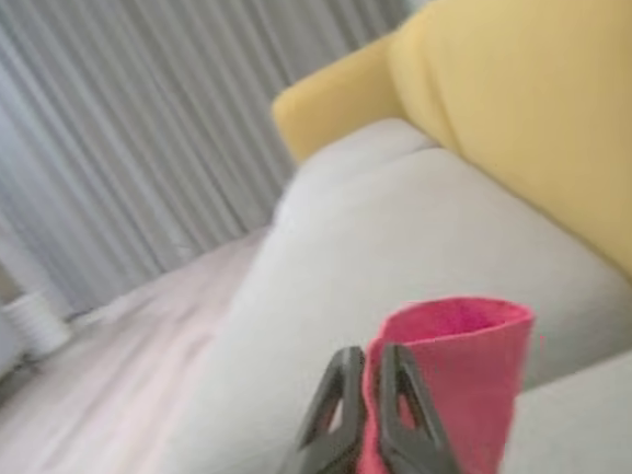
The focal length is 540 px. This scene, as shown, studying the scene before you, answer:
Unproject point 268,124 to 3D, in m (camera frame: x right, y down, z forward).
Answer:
(-0.291, -0.709, 3.651)

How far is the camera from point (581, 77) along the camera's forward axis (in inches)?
19.43

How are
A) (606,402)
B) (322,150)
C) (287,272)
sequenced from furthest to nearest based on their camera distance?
(322,150) → (287,272) → (606,402)

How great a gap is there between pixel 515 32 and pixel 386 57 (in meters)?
2.04

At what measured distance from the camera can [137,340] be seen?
2592mm

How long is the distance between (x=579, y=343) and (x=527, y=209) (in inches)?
11.78

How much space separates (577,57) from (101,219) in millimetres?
3776

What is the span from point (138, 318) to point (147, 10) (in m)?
1.83

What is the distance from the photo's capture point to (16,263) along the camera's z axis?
3667 millimetres

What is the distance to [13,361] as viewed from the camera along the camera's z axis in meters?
2.83

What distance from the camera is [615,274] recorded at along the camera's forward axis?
0.52 metres

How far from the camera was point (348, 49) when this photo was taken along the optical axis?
3.51 m

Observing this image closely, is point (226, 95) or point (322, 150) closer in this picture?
point (322, 150)

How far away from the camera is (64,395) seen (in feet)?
7.76

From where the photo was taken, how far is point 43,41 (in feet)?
11.77

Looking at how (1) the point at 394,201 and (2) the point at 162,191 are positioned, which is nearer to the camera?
(1) the point at 394,201

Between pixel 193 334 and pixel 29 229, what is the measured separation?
224.2cm

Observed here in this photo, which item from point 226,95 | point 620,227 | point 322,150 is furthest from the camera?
point 226,95

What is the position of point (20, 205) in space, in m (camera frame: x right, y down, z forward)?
(-1.976, -0.196, 3.864)

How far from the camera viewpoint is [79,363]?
2752 mm

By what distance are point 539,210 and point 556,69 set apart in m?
0.31

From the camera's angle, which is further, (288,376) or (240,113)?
(240,113)

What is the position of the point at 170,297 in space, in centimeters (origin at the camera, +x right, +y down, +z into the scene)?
(-82.1, 34.9, 313.1)
